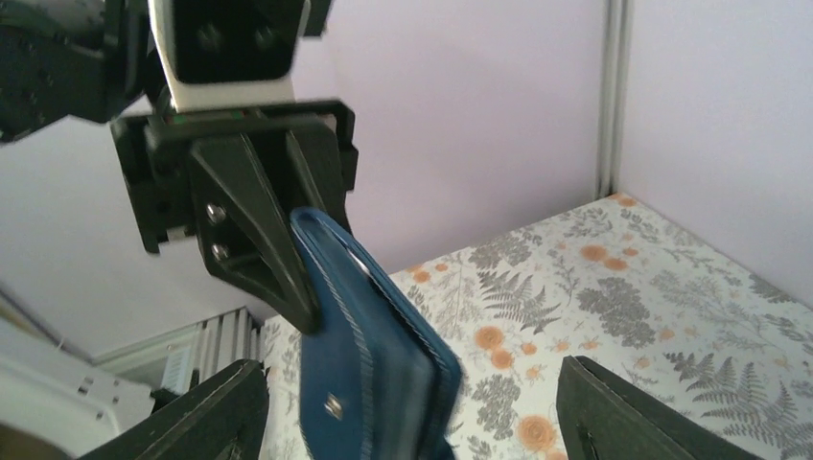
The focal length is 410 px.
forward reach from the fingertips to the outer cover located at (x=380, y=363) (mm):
12
